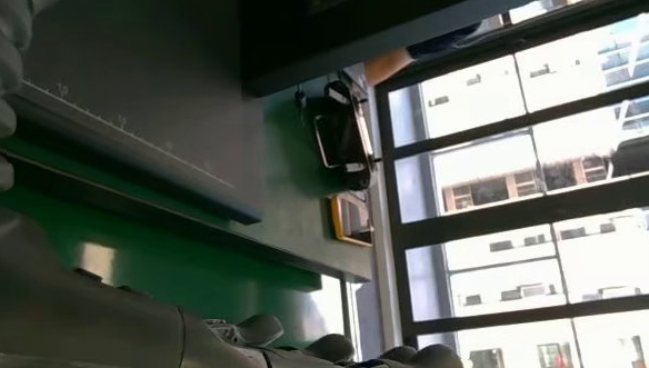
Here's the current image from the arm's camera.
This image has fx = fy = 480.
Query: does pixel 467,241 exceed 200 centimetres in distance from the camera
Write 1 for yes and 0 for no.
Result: 1
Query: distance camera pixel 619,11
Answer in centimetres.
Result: 292.3 centimetres.
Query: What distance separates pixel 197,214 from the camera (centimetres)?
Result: 46.8 centimetres.
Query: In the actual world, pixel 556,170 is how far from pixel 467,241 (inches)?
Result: 27.8 inches.
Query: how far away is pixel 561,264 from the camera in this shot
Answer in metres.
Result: 2.799 metres.
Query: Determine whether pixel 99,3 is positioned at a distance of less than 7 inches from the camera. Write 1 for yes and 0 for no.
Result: 0
